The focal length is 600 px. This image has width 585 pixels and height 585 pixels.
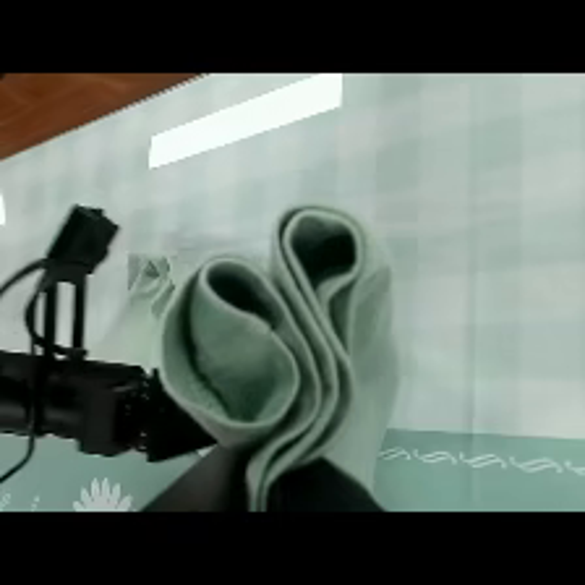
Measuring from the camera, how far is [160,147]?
668mm

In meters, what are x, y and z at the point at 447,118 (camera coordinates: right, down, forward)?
(0.150, -0.160, 0.463)

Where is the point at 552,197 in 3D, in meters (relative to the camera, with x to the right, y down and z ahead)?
(0.204, -0.087, 0.410)

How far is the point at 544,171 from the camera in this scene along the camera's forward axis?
1.363 feet

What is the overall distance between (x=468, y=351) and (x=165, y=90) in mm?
453

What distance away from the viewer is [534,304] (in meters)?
0.409

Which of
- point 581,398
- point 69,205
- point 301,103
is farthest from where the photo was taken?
point 69,205

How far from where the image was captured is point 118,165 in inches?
28.05

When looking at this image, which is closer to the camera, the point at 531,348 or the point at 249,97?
the point at 531,348

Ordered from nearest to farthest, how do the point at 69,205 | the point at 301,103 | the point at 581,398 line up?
the point at 581,398 < the point at 301,103 < the point at 69,205

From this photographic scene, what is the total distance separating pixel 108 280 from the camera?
2.288 feet

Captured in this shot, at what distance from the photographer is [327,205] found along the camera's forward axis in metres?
0.522

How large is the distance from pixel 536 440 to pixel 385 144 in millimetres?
258

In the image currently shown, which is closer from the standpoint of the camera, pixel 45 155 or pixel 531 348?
pixel 531 348

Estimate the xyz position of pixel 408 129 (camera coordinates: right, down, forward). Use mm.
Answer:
(125, -158, 483)

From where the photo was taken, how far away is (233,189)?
593 millimetres

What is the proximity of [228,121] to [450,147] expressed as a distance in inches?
9.50

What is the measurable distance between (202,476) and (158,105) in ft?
2.011

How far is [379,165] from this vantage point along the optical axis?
495mm

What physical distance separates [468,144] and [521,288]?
118mm

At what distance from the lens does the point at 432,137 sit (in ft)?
1.541

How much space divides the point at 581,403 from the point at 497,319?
76mm

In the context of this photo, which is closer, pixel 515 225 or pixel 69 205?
pixel 515 225
